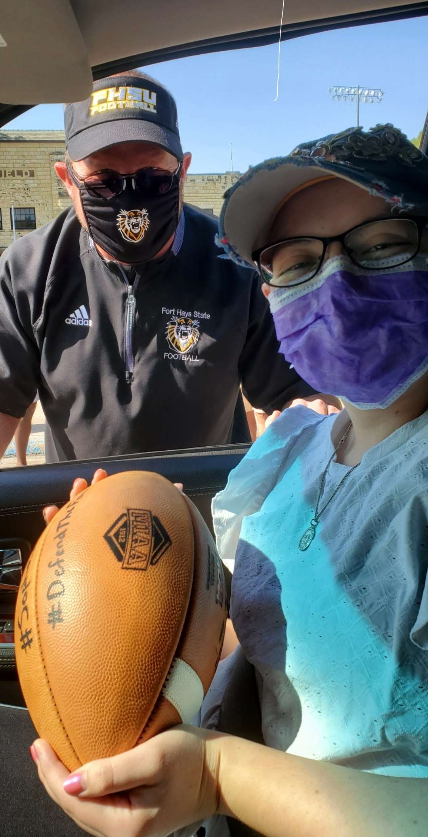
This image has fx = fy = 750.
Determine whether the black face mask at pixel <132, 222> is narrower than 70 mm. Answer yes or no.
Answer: No.
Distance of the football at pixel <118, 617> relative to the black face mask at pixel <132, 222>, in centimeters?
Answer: 69.7
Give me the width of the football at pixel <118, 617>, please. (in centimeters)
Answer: 16.8
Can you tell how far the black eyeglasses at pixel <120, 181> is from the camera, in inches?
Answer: 43.5
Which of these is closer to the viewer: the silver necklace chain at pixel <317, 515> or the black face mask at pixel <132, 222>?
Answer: silver necklace chain
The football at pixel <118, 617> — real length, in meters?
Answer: 0.244
